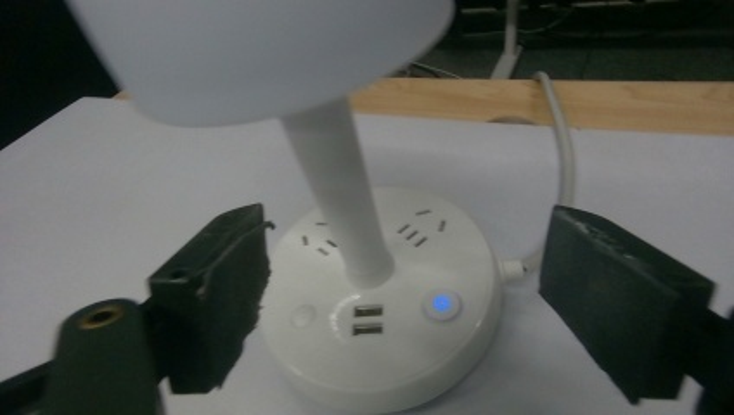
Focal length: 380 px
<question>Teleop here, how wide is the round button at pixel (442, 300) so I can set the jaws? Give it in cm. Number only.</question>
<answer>1.6</answer>
